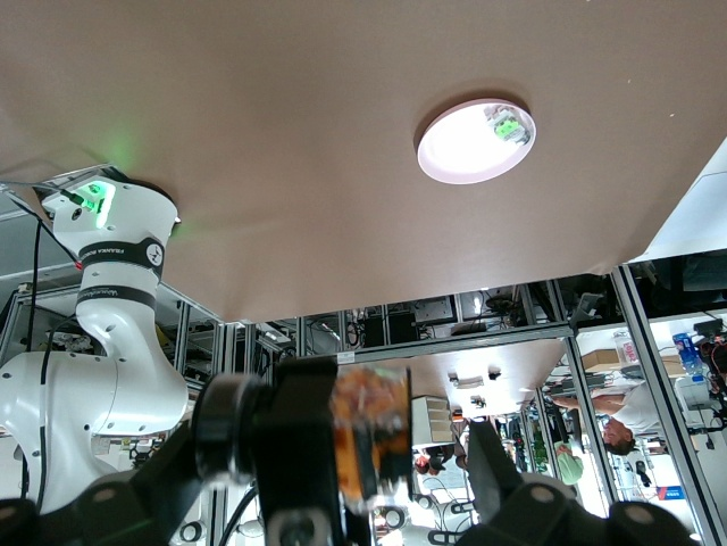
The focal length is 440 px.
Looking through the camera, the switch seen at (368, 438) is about six inches away.
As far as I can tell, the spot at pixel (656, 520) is four inches from the camera.
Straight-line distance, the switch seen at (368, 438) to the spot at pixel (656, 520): three inches.
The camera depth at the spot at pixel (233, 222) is thirty-four inches.
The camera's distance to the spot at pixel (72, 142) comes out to twenty-five inches.
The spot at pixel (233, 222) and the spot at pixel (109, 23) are sixteen inches apart.
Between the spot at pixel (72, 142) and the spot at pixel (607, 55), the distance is thirty inches.
